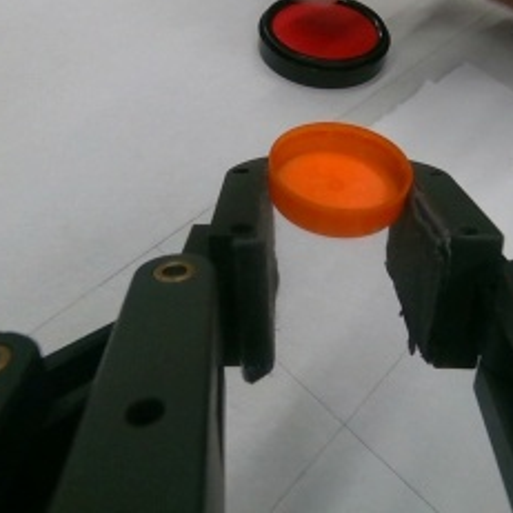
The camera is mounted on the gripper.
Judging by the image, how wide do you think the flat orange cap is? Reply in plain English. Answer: The flat orange cap measures 3.2 cm across.
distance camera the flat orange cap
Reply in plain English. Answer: The estimated depth of the flat orange cap from the camera is 11.1 cm.
